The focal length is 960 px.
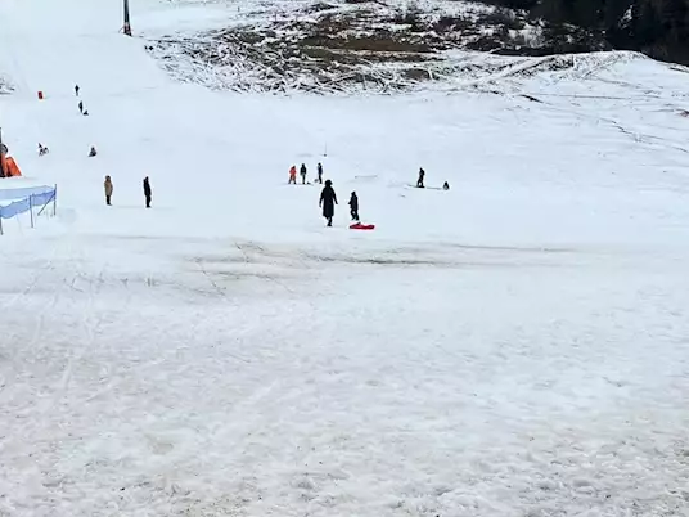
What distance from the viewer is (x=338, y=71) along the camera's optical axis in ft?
235

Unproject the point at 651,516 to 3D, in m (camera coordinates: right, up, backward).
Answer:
(1.77, -1.52, -6.00)

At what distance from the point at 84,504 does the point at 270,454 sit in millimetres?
1603

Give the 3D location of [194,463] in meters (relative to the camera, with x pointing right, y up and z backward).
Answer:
(-1.06, -1.43, -6.60)

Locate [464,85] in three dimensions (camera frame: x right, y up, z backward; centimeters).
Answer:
(805, 1206, -6878)

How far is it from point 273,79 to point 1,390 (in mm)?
63354

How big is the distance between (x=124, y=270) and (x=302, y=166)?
27018 mm

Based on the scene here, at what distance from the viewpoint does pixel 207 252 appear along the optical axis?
2251 cm

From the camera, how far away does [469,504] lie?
19.7ft

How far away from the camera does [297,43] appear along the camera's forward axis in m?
79.2

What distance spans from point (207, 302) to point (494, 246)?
13.4 m

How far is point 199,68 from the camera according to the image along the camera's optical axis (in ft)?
237

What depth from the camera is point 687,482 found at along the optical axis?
6.66 m

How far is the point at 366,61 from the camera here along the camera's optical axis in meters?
74.2

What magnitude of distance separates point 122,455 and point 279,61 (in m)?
69.7

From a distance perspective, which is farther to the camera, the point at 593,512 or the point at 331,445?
the point at 331,445

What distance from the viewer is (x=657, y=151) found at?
170ft

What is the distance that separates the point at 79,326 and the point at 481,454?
7.03 m

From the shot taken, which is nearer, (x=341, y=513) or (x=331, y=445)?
(x=341, y=513)

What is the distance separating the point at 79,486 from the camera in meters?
6.01
